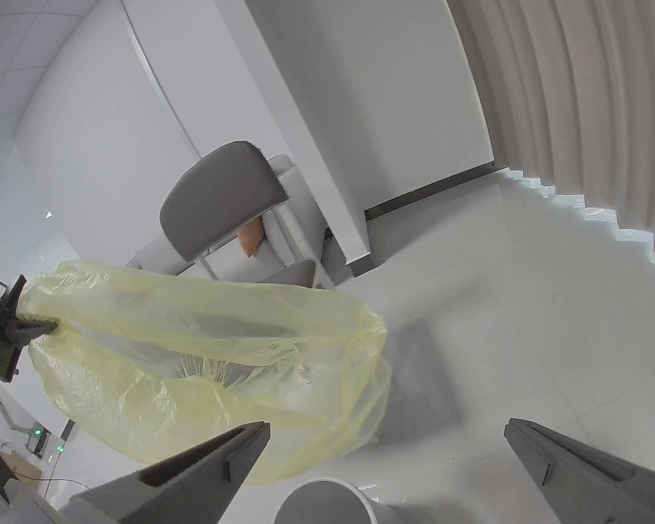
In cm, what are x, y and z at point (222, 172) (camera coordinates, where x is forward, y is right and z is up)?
(64.8, -27.4, 23.0)

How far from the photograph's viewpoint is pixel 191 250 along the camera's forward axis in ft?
2.455

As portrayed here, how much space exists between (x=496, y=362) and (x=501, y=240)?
26.50 inches

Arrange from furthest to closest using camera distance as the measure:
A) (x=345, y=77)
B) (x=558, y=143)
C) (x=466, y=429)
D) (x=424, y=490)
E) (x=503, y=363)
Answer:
(x=345, y=77) → (x=558, y=143) → (x=503, y=363) → (x=466, y=429) → (x=424, y=490)

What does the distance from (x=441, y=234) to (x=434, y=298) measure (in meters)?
0.527

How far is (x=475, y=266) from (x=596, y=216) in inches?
27.28

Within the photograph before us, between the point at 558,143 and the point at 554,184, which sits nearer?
the point at 558,143

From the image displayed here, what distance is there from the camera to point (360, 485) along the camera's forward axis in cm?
51.4

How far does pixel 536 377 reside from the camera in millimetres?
483

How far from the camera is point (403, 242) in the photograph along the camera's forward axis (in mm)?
1455

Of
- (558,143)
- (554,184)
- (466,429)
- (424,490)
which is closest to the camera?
(424,490)

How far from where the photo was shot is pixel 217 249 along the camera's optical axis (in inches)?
69.82

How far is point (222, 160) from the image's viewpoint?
63.8 centimetres

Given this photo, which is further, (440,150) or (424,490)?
(440,150)

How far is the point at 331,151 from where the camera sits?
1.716 m

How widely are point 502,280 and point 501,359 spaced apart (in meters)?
0.366

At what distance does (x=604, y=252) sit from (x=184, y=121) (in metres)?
2.610

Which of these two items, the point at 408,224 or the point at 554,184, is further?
the point at 408,224

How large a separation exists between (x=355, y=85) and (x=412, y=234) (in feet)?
3.566

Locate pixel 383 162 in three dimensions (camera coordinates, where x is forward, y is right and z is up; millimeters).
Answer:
(1791, 378, 729)

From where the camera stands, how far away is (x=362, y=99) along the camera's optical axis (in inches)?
63.46

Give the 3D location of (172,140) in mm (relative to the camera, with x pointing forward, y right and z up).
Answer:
(1840, -1227, 952)

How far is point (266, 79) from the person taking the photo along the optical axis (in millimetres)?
997
